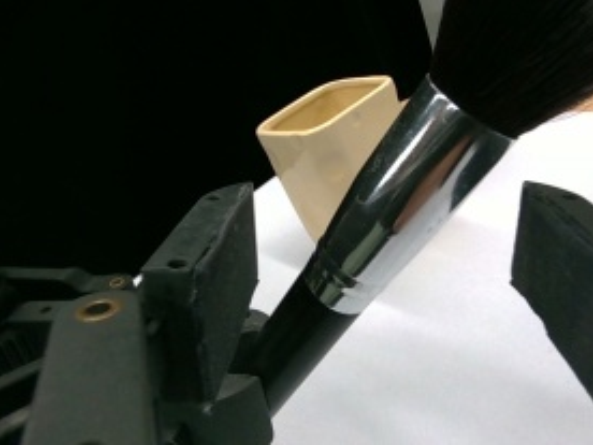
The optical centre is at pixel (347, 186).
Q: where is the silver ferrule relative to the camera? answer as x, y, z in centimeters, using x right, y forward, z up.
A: (1.7, 8.7, 0.7)
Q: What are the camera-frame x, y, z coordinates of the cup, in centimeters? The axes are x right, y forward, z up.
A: (-1.5, 27.5, 2.9)
